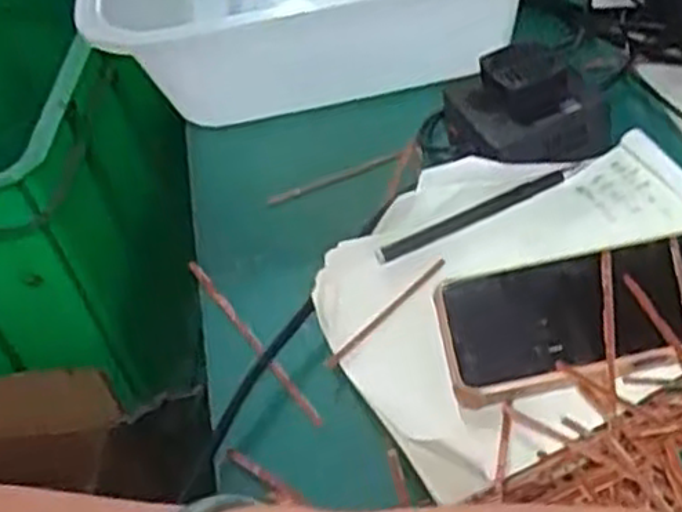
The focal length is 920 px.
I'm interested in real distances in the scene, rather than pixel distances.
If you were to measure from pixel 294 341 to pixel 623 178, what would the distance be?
8.08 inches

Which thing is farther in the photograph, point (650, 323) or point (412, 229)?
point (412, 229)

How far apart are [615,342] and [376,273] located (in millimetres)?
136

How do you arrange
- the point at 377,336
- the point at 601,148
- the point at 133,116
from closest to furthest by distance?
the point at 377,336 → the point at 601,148 → the point at 133,116

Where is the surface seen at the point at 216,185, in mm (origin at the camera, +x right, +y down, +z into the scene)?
(-86, -49, 674)

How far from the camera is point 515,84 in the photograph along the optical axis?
20.65 inches

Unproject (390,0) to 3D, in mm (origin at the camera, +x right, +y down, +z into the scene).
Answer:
(30, -148, 548)

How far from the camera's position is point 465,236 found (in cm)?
50.8

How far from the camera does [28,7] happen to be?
1.293 metres

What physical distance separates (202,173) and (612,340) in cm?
34.7

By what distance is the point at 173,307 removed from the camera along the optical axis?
1001 mm

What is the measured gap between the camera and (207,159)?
2.168ft

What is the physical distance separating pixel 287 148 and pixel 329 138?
3.0cm

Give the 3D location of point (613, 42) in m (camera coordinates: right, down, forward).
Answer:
(0.183, -0.144, 0.608)

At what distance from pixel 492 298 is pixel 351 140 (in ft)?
0.761

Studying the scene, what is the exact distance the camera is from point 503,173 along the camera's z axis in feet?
1.675

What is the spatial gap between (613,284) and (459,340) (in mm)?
81

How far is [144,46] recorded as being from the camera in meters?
0.562

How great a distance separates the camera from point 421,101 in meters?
0.638

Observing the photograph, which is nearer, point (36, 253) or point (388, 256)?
point (388, 256)

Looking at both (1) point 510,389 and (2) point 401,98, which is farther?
(2) point 401,98

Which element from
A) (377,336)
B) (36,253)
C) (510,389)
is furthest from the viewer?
(36,253)

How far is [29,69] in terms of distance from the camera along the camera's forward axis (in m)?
1.353
